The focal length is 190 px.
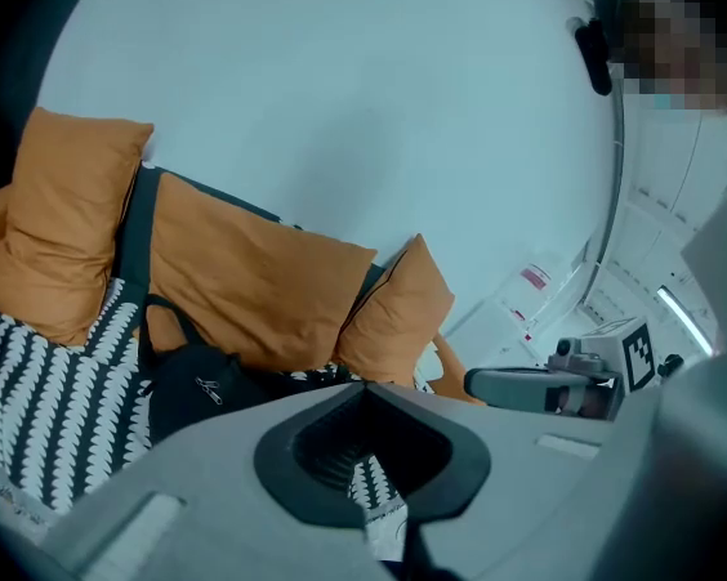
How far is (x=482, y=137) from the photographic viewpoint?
1.657 ft

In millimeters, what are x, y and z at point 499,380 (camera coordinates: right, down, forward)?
(104, 69, 124)

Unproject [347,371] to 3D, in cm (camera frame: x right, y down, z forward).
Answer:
(-3.5, 17.5, 39.9)

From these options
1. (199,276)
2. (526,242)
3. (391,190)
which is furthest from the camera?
(526,242)

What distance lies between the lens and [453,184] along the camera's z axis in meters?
0.595

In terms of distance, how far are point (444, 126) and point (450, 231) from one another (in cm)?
38.1

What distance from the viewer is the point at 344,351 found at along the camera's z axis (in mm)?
585

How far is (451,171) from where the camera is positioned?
0.563 m

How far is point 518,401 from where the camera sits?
11.0cm

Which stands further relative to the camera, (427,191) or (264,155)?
(427,191)

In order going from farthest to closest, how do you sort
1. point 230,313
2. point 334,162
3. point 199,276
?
point 334,162 > point 230,313 > point 199,276

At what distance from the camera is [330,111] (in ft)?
1.205

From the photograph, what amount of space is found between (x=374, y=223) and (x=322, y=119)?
0.328 m

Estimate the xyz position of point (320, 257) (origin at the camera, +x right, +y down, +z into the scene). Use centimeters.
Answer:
(-9.6, -7.5, 42.3)

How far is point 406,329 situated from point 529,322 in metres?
0.980

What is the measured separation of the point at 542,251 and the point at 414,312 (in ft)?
3.467

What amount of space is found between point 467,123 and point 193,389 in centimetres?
90.4

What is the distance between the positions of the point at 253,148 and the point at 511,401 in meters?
0.613

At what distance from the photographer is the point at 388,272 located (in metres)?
0.665

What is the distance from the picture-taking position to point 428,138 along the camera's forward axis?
0.473 metres

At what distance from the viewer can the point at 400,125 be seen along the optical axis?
1.419 feet

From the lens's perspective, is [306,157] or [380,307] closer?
[306,157]

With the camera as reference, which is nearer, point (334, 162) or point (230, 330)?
point (230, 330)
